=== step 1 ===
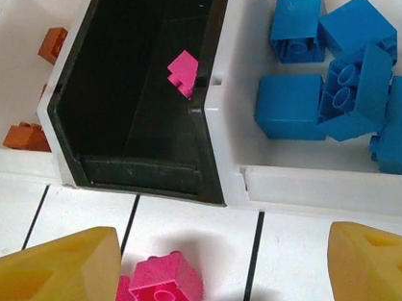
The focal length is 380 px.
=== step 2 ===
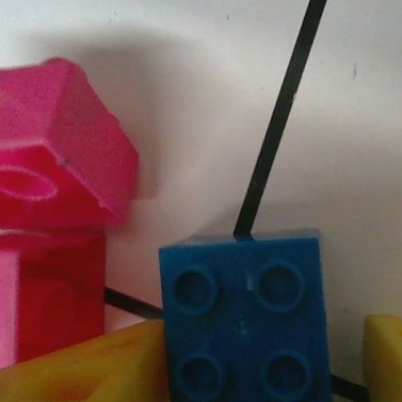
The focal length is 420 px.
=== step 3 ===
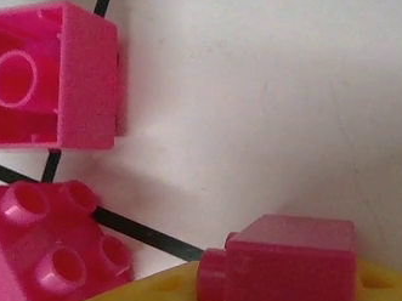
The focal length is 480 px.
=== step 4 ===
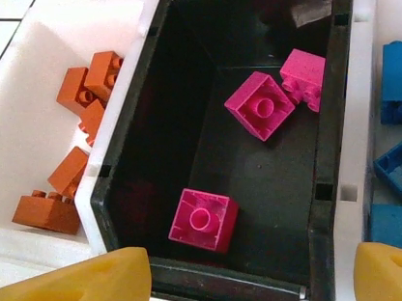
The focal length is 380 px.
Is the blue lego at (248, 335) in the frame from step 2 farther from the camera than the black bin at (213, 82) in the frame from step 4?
No.
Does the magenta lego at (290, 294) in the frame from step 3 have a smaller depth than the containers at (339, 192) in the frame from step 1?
Yes.
